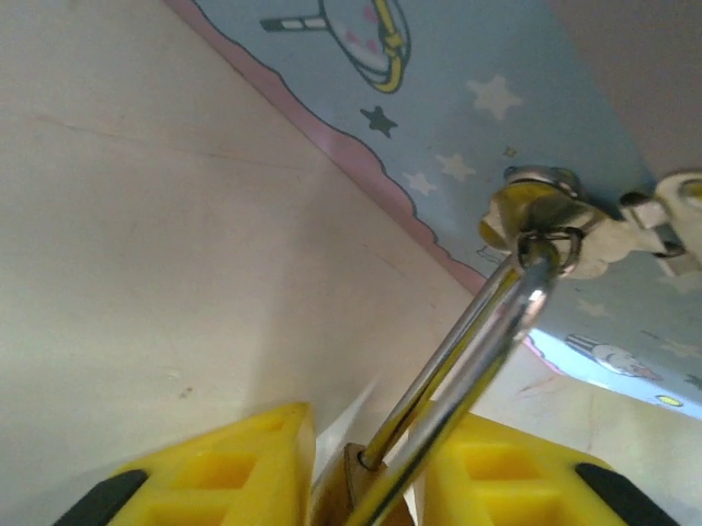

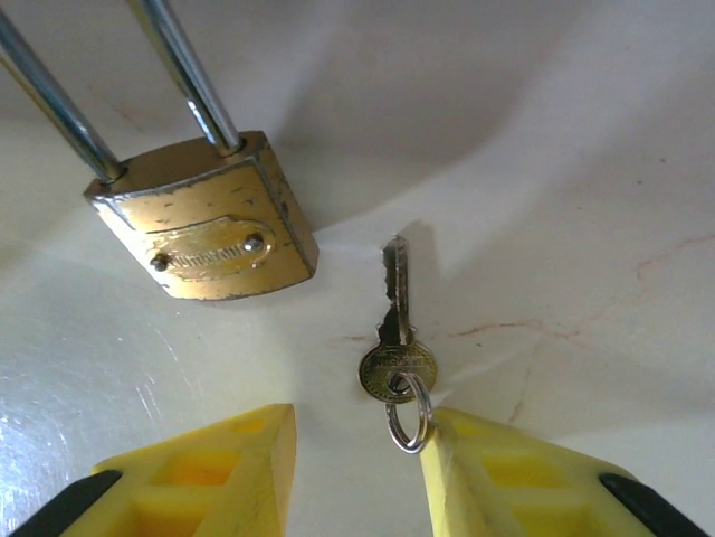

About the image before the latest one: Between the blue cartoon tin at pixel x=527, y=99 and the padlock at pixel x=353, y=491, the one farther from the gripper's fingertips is the blue cartoon tin.
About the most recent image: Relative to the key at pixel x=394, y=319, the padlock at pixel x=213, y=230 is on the left in the image.
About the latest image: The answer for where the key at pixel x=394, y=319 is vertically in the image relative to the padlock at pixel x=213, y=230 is down.
